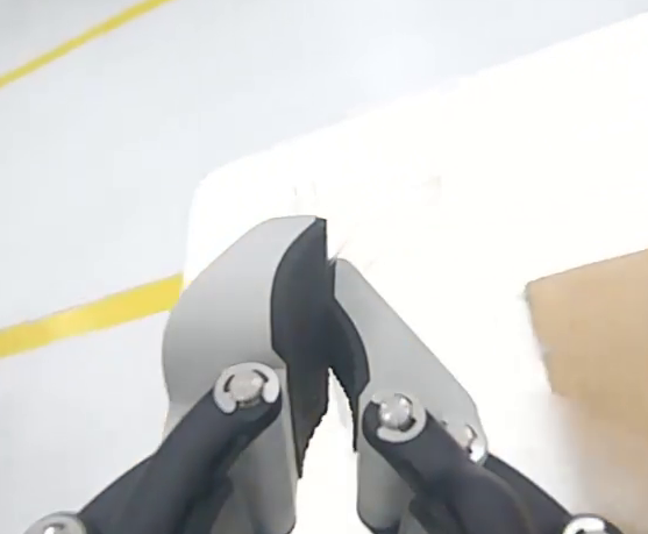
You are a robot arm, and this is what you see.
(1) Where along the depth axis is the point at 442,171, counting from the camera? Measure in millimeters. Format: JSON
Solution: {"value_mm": 532}
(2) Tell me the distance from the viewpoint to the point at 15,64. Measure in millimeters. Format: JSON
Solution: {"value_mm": 2495}
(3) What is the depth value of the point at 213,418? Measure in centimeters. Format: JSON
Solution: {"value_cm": 8.7}
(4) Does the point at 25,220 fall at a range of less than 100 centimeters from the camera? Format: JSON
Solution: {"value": false}
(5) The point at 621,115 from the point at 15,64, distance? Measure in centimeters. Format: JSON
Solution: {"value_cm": 273.4}
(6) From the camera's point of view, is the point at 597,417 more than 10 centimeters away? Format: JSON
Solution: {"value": true}
